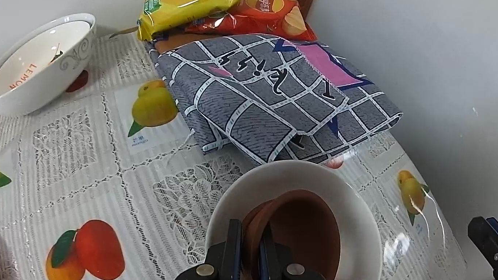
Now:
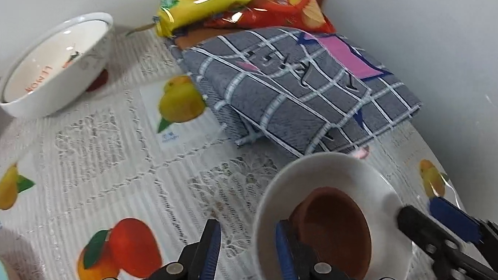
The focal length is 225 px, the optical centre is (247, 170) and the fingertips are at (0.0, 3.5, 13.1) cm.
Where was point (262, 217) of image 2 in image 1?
[219, 225]
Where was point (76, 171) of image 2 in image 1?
[50, 171]
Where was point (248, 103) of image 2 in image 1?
[214, 109]
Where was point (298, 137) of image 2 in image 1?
[261, 143]
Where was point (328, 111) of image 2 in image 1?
[300, 118]
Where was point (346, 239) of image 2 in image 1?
[314, 244]
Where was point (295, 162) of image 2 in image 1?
[255, 169]
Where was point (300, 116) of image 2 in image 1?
[265, 122]
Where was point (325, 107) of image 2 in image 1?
[297, 115]
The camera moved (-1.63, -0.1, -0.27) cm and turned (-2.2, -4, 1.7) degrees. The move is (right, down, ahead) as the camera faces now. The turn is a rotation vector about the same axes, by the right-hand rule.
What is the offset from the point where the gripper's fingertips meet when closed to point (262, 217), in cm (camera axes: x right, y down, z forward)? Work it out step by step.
Match in image 1: (219, 225)
Lens distortion: too large to triangulate
Estimated depth ≈ 12.6 cm
Right of the camera = (x - centre x) × depth / focal length = (262 - 247) × 12.6 / 225 = 0.8 cm
Down from the camera = (y - centre y) × depth / focal length = (217 - 170) × 12.6 / 225 = 2.6 cm
Offset = (right, down, depth) - fingertips = (0.8, 2.6, 12.6) - (0.0, 3.5, 13.1) = (0.8, -0.9, -0.5) cm
Between the fingers? yes
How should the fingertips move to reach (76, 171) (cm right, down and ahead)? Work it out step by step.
Match in image 1: (50, 171)
Lens distortion: too large to triangulate
Estimated depth ≈ 17.6 cm
Right of the camera ≈ -17.1 cm
Down from the camera ≈ 0.2 cm
Offset = (right, down, depth) - fingertips = (-17.1, 0.2, 17.6) - (0.0, 3.5, 13.1) = (-17.1, -3.3, 4.5) cm
Between the fingers? no
